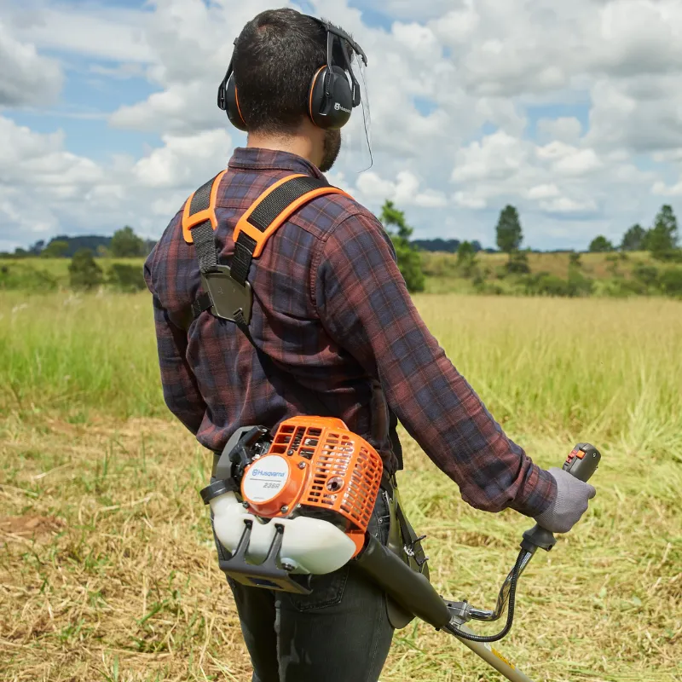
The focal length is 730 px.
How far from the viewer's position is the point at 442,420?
4.76ft

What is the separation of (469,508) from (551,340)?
9.94 feet

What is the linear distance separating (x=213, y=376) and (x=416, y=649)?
2061 mm

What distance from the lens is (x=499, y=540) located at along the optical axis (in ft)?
14.4

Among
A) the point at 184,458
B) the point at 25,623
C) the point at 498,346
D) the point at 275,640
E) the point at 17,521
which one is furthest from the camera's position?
the point at 498,346

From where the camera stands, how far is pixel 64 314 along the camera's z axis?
8.92 meters

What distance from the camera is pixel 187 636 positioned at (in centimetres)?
317

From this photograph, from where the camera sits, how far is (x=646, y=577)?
3.85 m

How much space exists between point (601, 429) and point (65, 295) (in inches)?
293

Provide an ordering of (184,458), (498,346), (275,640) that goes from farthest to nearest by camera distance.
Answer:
(498,346), (184,458), (275,640)

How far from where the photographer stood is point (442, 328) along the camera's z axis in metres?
8.74

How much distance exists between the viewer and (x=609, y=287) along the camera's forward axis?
43.0 metres

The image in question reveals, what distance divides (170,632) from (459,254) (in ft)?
192

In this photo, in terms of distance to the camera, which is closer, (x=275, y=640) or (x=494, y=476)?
(x=494, y=476)

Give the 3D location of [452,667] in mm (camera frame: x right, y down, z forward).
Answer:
(464, 1362, 3061)

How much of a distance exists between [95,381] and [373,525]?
6.25 m

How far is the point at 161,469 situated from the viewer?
5.14 meters

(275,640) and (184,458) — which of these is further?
(184,458)

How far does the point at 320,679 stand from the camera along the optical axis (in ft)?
5.13

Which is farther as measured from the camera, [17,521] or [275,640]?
[17,521]

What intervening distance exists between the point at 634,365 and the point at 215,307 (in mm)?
5562

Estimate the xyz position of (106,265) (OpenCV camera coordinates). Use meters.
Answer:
(-13.00, -4.18, 40.66)

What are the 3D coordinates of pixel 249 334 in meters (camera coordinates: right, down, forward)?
(-0.19, -0.01, 1.52)
